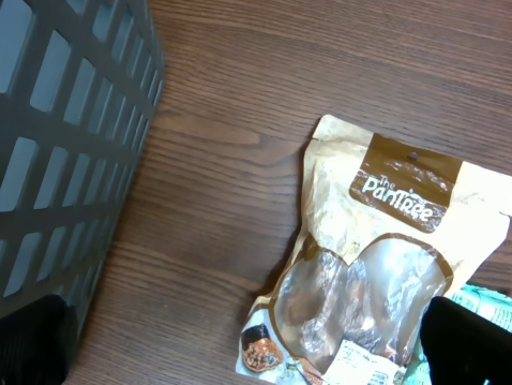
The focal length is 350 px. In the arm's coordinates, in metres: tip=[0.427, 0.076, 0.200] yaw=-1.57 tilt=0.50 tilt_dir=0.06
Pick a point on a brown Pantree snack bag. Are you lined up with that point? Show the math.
Brown Pantree snack bag: at (408, 211)
Spot straight below the gripper: (242, 243)
Error right in the image ≈ 0.125 m
Error up in the image ≈ 0.029 m
Image right, in the arm's axes = (cos(yaw), sin(yaw)) = (cos(-1.57), sin(-1.57)) = (0.001, -1.000)
Image up, in the arm's axes = (-sin(yaw), cos(yaw)) = (1.000, 0.001)
Move = error right · image right + error up · image up = 0.125 · (0.001, -1.000) + 0.029 · (1.000, 0.001) = (0.029, -0.125) m
New position = tip + move = (0.427, 0.076) + (0.029, -0.125) = (0.456, -0.049) m
Distance to move = √(0.029² + (-0.125)²) = 0.128 m
Lined up (within 0.02 m)? 0.128 ≥ 0.02, so no
